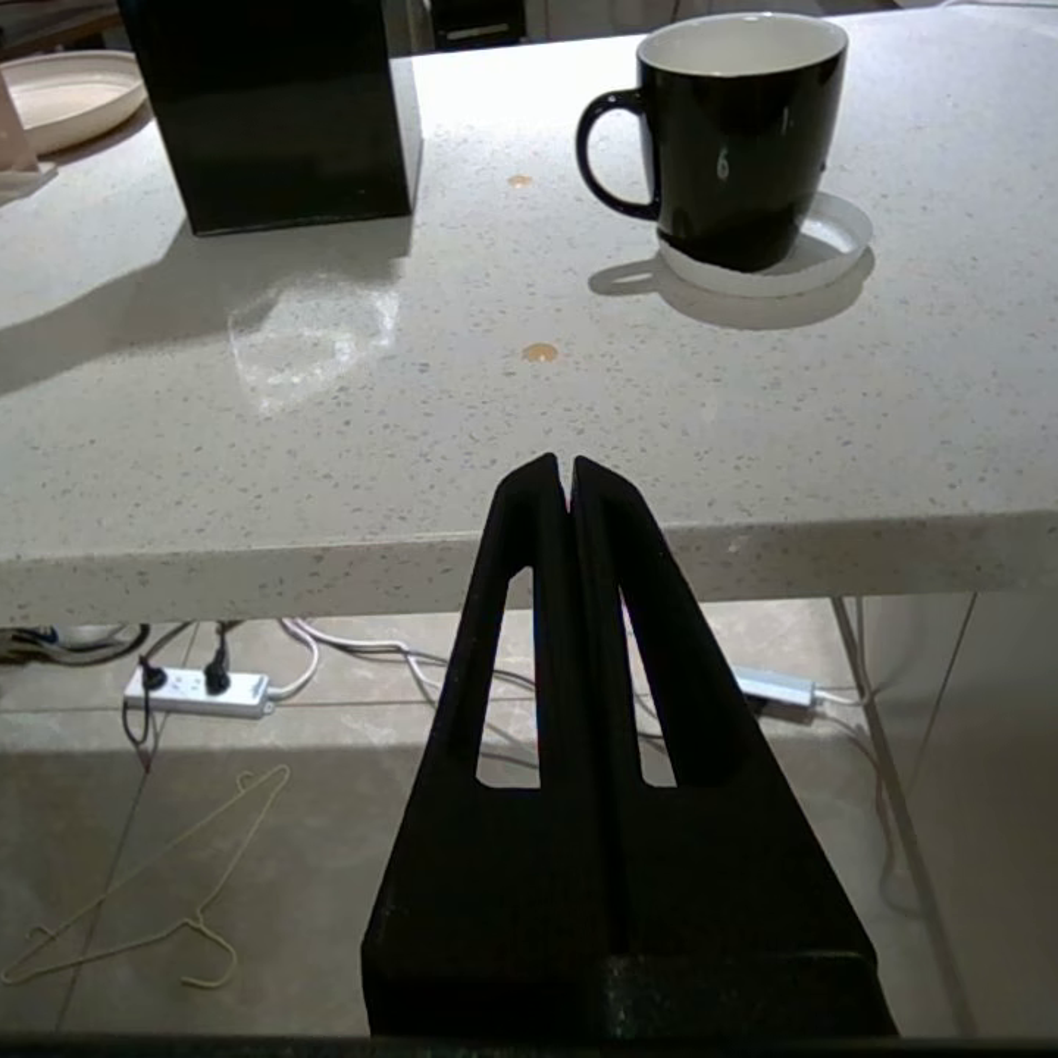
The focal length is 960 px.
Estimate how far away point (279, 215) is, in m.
0.53
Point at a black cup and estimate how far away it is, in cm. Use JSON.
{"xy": [733, 100], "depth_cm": 39.8}
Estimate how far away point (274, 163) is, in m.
0.51
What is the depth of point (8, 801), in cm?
133.3
